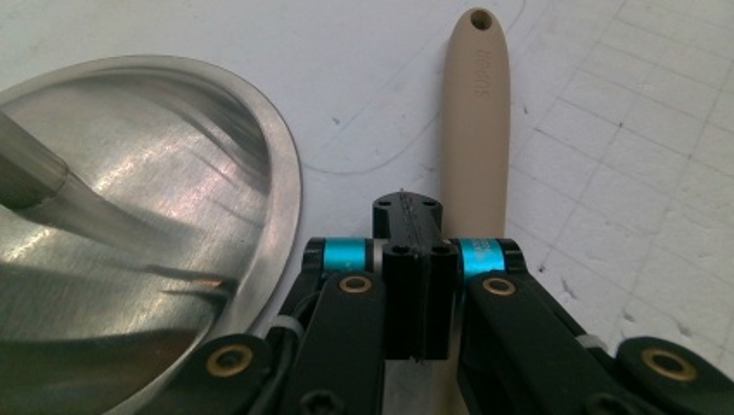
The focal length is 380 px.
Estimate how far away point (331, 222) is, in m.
0.121
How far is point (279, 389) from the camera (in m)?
0.049
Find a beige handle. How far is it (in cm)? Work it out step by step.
Position in the image: (475, 118)
Edges: (442, 122), (507, 123)
Size in pixels = sqrt((507 - 442)**2 + (123 - 122)**2) = 65 px
True size ~ 2.2 cm
Distance = focal length * true size / size in pixels = 380 * 2.2 / 65 = 12.9 cm
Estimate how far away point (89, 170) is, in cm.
12.3
